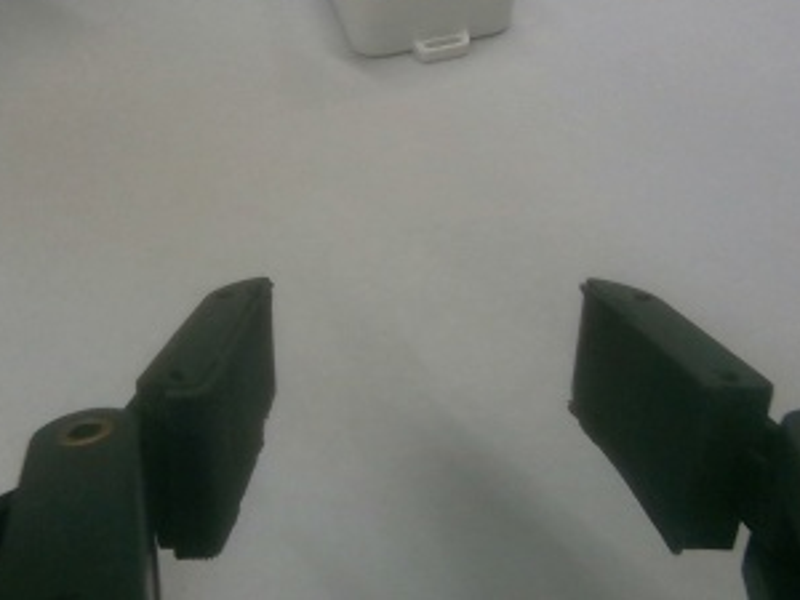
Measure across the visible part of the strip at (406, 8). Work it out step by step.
Physical size: about 6.9 cm
Opposite edges: (337, 8), (510, 8)
Size in pixels = 510 - 337 = 173 px
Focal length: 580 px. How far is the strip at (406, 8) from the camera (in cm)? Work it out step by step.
Depth = focal length * physical size / size in pixels = 580 * 6.9 / 173 = 23.1 cm
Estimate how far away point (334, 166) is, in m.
0.196
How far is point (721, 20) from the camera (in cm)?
23.6
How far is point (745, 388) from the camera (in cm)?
6.7
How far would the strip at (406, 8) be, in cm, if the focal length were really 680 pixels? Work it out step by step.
Depth = focal length * physical size / size in pixels = 680 * 6.9 / 173 = 27.1 cm
